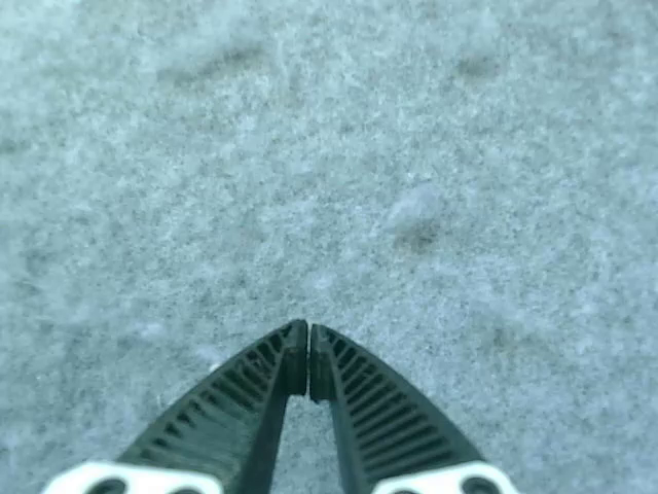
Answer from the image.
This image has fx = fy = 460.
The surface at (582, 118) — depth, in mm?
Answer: around 144 mm
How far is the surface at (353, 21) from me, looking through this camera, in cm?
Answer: around 15.3 cm
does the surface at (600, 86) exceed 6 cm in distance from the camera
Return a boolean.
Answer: true
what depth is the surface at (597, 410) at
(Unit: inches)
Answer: around 5.2 in
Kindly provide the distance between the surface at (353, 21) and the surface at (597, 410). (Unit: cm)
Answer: around 14.0 cm
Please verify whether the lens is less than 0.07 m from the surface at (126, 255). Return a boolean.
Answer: false
